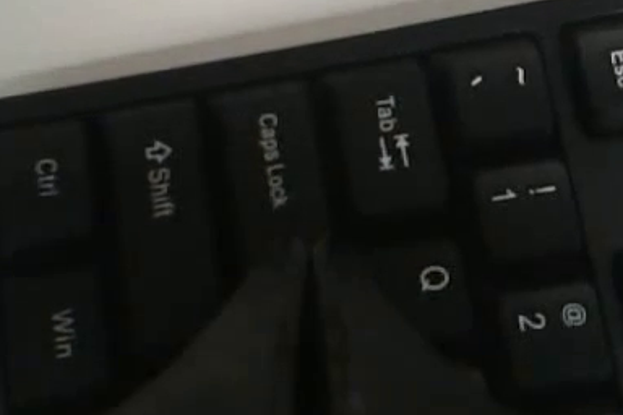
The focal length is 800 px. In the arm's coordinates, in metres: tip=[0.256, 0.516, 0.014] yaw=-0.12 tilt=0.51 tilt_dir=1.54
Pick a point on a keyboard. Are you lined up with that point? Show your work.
Keyboard: pixel (544, 171)
Going straight down, the gripper lands at: (311, 325)
Gap right in the picture: about 0.036 m
Gap up in the picture: about 0.026 m
Picture right, in the arm's axes = (cos(yaw), sin(yaw)) = (cos(-0.12), sin(-0.12)) = (0.993, -0.120)
Picture up, in the arm's axes = (-sin(yaw), cos(yaw)) = (0.120, 0.993)
Move = gap right * picture right + gap up * picture up = 0.036 * (0.993, -0.120) + 0.026 * (0.120, 0.993) = (0.039, 0.021) m
Goal = tip + move = (0.256, 0.516) + (0.039, 0.021) = (0.295, 0.537) m
Distance to move = sqrt(0.039^2 + 0.021^2) = 0.044 m
Lined up (within 0.02 m)? 0.044 >= 0.02, so no
